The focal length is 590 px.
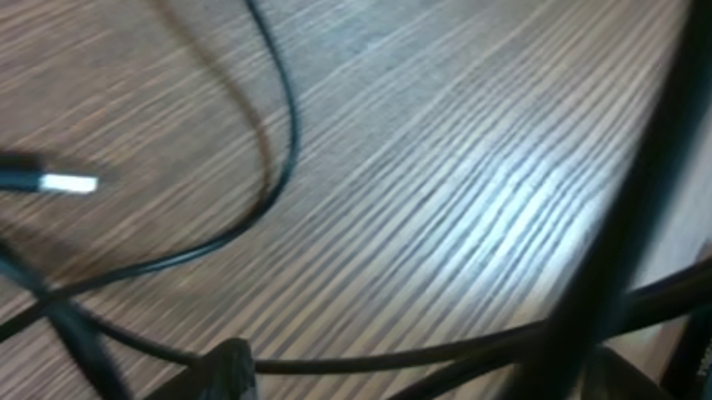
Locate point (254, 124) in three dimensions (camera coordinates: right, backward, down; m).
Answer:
(-0.034, -0.205, -0.026)

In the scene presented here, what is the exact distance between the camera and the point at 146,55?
0.187 meters

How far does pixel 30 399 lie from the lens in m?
0.171

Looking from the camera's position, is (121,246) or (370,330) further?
(370,330)

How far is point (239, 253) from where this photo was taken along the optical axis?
0.662 feet

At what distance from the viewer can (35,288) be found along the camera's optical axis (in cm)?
17.2

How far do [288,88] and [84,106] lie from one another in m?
0.065

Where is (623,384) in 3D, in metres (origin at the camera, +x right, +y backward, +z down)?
(0.036, -0.076, 0.025)

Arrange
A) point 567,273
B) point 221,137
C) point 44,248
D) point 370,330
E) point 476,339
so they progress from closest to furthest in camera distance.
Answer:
point 44,248, point 221,137, point 370,330, point 476,339, point 567,273

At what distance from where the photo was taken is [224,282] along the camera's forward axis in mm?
199

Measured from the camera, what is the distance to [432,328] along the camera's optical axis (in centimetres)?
24.6

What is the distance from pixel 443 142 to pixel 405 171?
2.4 cm

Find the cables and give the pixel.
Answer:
[290, 124]

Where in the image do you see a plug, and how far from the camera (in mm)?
(17, 175), 168 mm

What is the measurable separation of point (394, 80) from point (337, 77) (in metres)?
0.026

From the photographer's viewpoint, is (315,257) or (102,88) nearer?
(102,88)

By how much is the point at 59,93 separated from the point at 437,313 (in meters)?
0.158

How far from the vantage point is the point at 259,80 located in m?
0.206

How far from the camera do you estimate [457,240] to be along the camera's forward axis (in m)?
0.254
